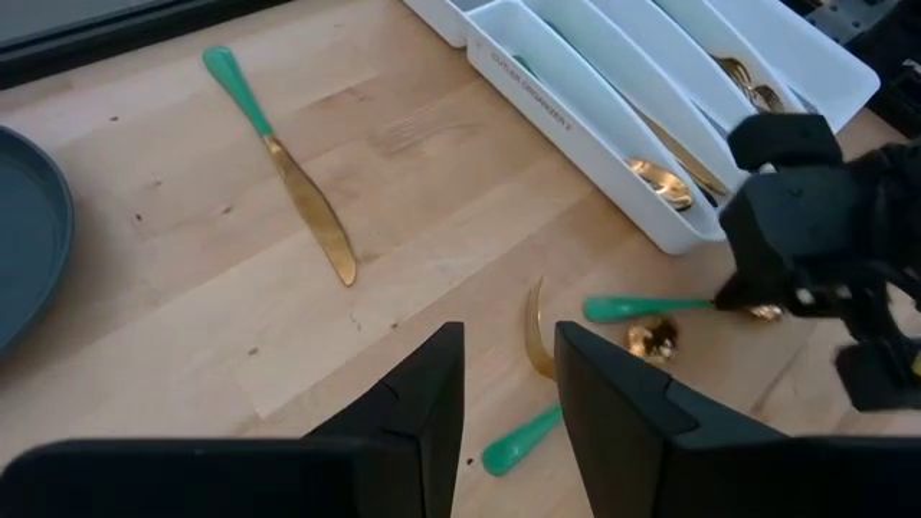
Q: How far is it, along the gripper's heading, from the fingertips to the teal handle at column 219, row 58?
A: 0.299 m
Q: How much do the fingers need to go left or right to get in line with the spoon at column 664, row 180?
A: 0.139 m to the right
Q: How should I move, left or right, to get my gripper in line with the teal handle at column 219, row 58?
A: left
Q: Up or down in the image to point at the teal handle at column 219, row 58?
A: up
